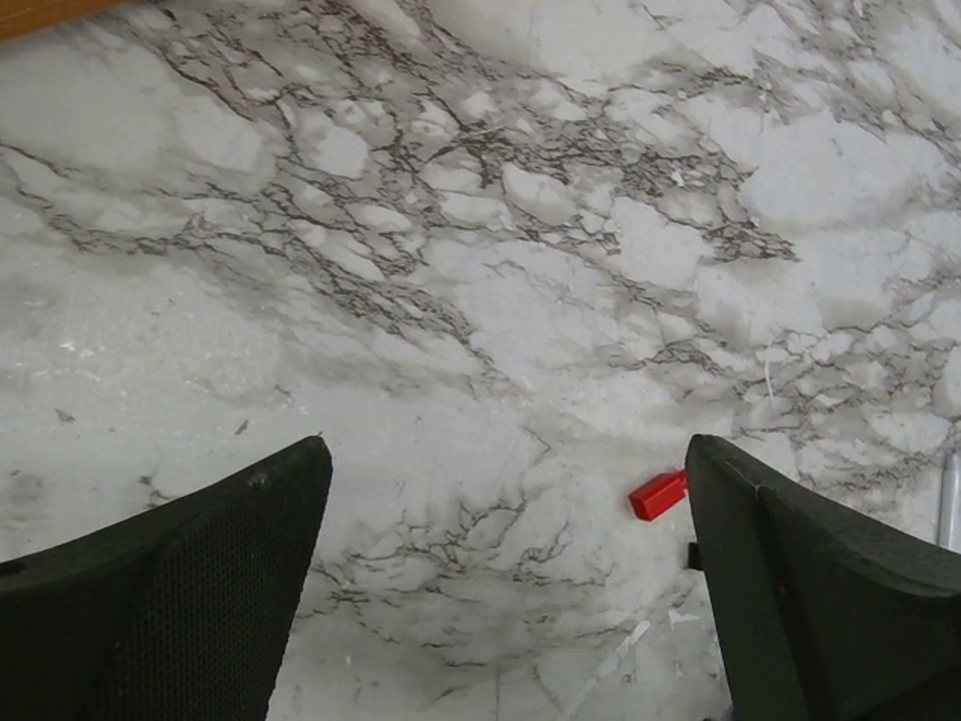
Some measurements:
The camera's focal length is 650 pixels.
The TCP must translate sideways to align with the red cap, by 6.6 cm to the right.
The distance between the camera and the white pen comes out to 41.4 cm.
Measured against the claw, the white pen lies right.
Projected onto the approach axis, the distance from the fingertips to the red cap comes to 7.0 cm.
